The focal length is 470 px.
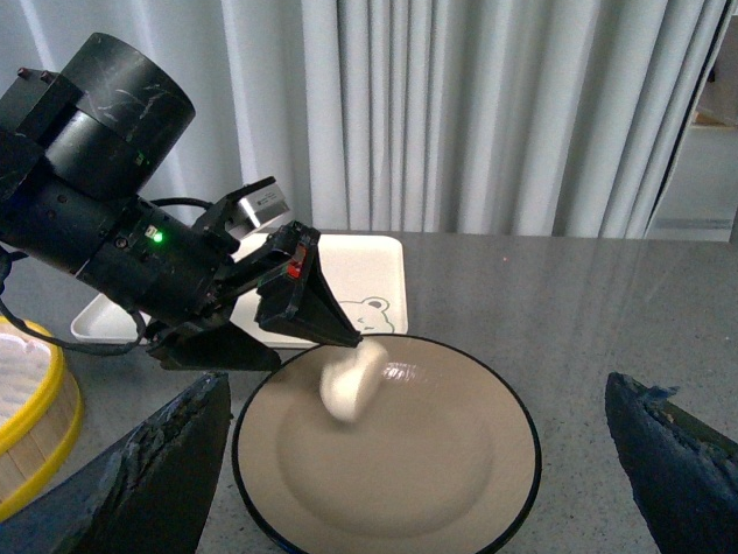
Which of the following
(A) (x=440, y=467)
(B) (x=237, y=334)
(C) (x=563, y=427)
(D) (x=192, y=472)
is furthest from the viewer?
(C) (x=563, y=427)

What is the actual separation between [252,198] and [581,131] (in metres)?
0.580

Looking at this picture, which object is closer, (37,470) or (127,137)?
(127,137)

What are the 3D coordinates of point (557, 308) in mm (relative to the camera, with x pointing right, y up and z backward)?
(231, -39, -565)

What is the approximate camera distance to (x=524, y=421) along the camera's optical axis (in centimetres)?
34.9

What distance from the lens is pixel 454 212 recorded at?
76.4 centimetres

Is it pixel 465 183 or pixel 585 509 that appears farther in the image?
pixel 465 183

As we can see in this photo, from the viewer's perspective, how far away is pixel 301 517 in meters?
0.298

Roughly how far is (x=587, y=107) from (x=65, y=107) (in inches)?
25.73

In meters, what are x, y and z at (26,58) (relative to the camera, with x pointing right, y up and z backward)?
(-0.492, 0.313, -0.665)

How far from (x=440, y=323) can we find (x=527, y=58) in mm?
390

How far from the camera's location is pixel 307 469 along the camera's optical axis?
1.127ft

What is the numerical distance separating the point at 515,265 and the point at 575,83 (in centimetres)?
25.5

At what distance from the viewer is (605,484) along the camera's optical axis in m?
0.347

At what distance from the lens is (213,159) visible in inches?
28.89

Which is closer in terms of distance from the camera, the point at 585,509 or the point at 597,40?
the point at 585,509

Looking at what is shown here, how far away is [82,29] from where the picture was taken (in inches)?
25.32

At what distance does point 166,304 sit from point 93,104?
0.353 feet

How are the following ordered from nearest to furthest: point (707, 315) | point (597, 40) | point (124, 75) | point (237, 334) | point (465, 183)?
point (124, 75)
point (237, 334)
point (707, 315)
point (597, 40)
point (465, 183)

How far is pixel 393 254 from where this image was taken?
0.682 metres

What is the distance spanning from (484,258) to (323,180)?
27.1cm

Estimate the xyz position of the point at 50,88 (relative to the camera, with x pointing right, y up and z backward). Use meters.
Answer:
(-0.150, 0.089, -0.218)

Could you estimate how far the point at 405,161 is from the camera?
696 mm
